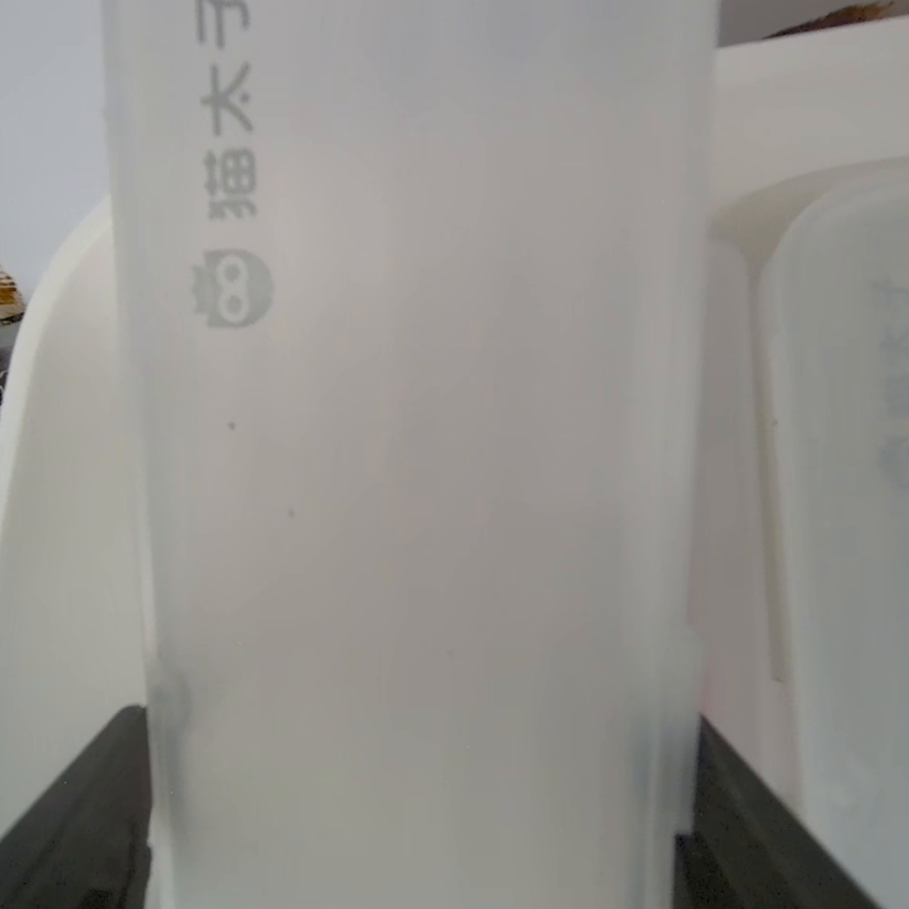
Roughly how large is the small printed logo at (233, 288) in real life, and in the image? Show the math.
Real size ~ 1.2 cm
Opposite edges: (193, 290), (273, 287)
Apparent size = sqrt((273 - 193)**2 + (290 - 287)**2) = 80 px
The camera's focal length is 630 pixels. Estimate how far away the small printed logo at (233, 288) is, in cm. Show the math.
Distance = focal length * real size / apparent size = 630 * 1.2 / 80 = 9.4 cm
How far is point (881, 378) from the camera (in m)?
0.12
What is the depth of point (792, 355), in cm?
12.4
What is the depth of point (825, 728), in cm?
11.1
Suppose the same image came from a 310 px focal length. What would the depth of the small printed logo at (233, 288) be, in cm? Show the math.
Distance = focal length * real size / apparent size = 310 * 1.2 / 80 = 4.7 cm
